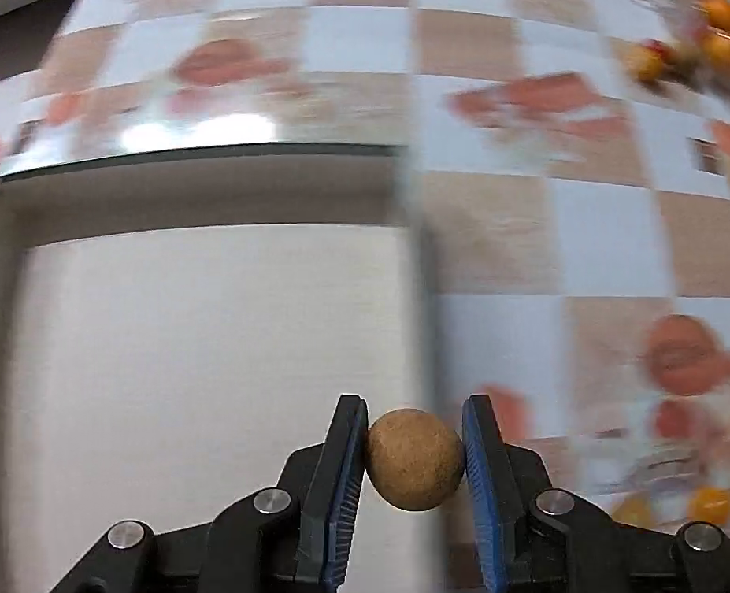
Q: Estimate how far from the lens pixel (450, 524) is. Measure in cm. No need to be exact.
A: 18 cm.
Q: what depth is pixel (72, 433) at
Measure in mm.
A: 185 mm.
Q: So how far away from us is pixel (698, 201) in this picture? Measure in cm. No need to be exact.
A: 23 cm.
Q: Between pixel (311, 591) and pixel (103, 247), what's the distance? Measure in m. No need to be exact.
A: 0.20 m.
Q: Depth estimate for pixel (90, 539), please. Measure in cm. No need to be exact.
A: 17 cm.
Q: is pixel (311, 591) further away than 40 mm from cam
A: Yep.
